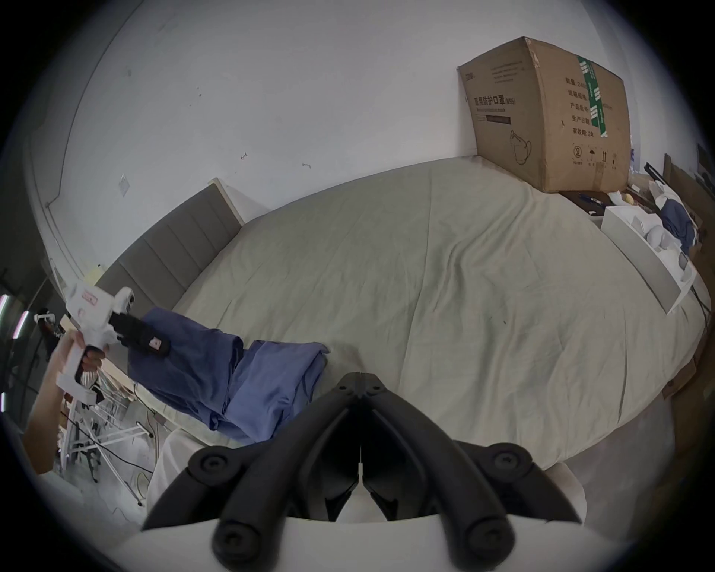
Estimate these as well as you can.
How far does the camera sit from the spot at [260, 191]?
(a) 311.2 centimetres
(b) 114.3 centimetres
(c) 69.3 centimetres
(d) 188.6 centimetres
(b) 114.3 centimetres
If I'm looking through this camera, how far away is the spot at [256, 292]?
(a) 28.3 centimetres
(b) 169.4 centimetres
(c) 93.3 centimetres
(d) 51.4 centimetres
(d) 51.4 centimetres
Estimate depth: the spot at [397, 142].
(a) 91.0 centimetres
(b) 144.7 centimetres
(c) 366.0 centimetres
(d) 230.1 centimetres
(a) 91.0 centimetres
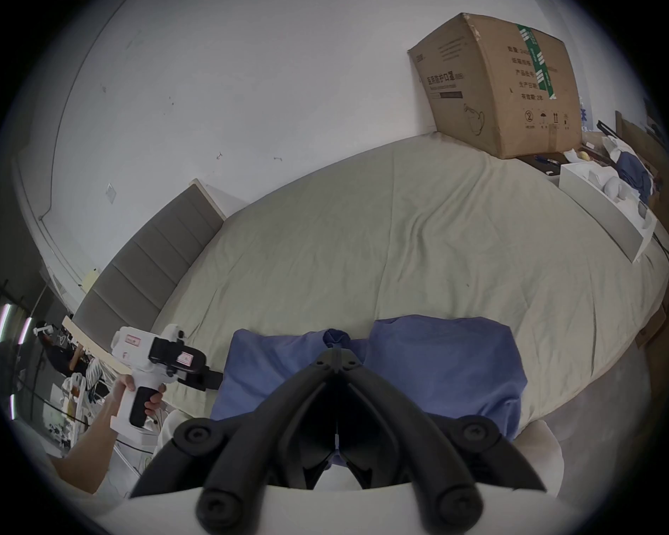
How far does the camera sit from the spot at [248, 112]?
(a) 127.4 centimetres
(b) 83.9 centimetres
(b) 83.9 centimetres
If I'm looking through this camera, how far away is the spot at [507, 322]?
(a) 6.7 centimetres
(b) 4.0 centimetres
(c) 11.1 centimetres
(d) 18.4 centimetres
(d) 18.4 centimetres
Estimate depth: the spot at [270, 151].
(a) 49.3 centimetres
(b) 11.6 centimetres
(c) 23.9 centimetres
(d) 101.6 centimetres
(d) 101.6 centimetres
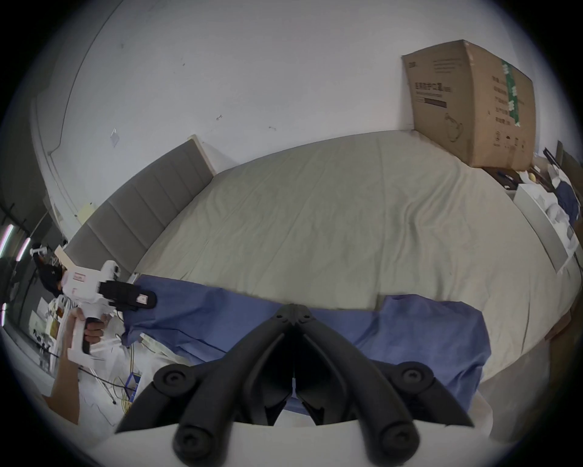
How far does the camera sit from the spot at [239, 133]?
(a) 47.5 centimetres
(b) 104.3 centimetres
(b) 104.3 centimetres
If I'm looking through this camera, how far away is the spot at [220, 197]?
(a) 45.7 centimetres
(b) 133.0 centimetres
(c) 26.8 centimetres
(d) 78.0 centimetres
(d) 78.0 centimetres
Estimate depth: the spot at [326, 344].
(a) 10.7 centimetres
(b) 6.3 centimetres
(b) 6.3 centimetres
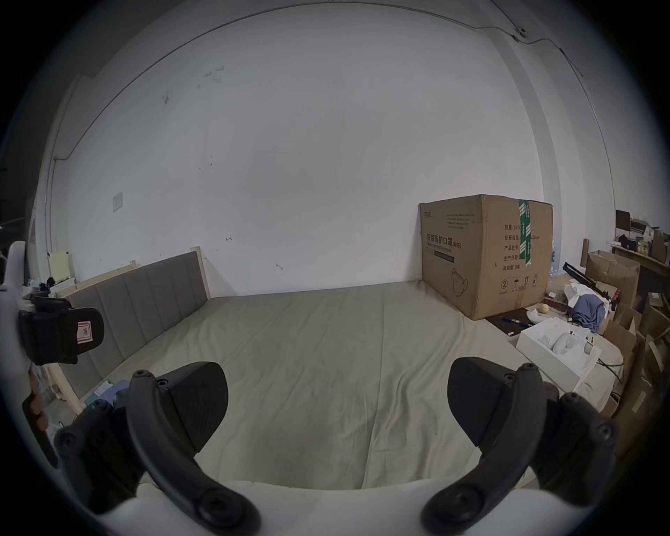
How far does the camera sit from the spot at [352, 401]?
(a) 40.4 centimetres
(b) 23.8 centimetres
(a) 40.4 centimetres
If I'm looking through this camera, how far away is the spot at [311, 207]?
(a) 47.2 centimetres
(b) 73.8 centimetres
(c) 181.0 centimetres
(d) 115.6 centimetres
(d) 115.6 centimetres
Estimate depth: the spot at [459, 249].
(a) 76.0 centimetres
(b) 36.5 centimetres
(a) 76.0 centimetres
